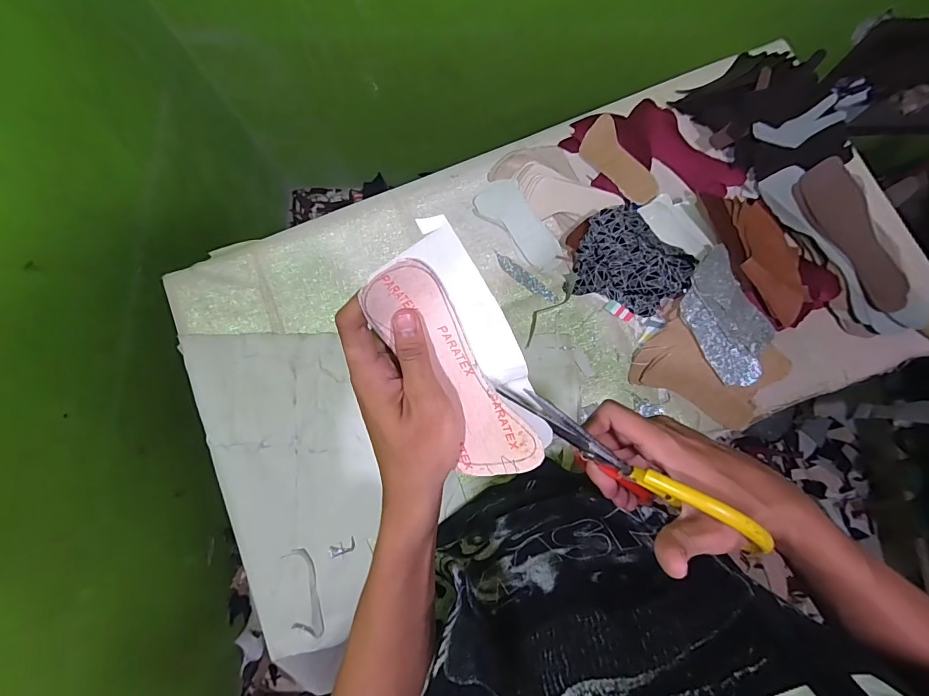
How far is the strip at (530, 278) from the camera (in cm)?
72.6
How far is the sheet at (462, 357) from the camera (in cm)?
26.8
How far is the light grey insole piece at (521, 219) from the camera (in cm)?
73.9
